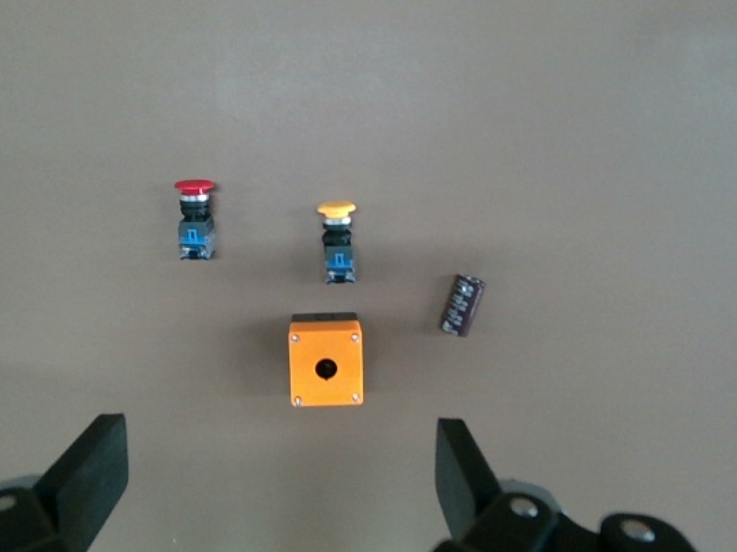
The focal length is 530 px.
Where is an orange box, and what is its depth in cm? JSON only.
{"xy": [325, 342], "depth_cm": 51.7}
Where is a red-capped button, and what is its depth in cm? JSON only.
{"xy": [191, 188], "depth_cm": 51.7}
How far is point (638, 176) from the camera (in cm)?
55.3
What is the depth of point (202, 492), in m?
0.61
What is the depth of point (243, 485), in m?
0.61
